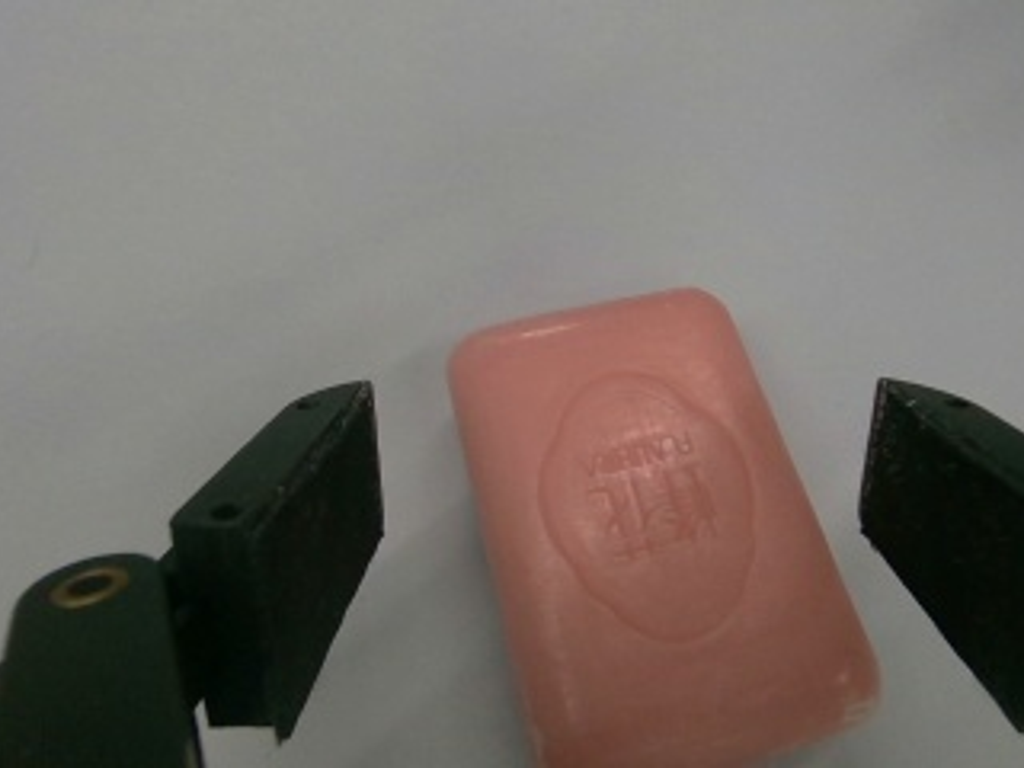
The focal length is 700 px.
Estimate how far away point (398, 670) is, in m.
0.124
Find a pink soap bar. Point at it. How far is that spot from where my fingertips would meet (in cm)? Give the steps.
Where the fingertips would meet: at (609, 430), depth ≈ 11.4 cm
Pink soap bar: at (692, 660), depth ≈ 10.0 cm
Forward = object depth − fingertip depth = 10.0 − 11.4 = -1.4 cm
Right of the fingertips ≈ 1.1 cm
Down from the fingertips ≈ 3.2 cm
Straight-line distance = √(forward² + right² + down²) = √((-1.4)² + 1.1² + 3.2²) = 3.7 cm
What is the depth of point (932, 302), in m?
0.157
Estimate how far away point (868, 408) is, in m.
0.146
